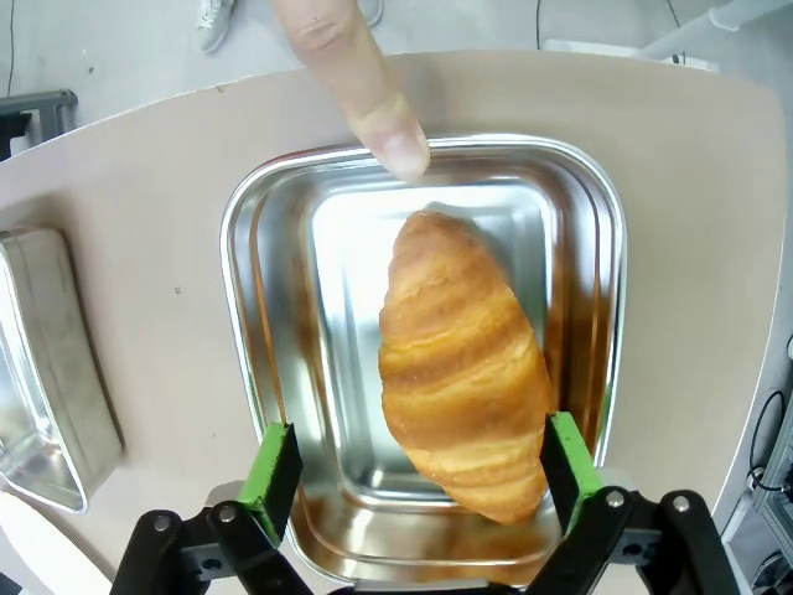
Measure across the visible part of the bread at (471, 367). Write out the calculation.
True span: about 5.8 cm
Edges: (379, 367), (547, 367)
Span in pixels = 547 - 379 = 168 px
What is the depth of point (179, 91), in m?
1.007
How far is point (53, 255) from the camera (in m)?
0.193
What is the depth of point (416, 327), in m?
0.141
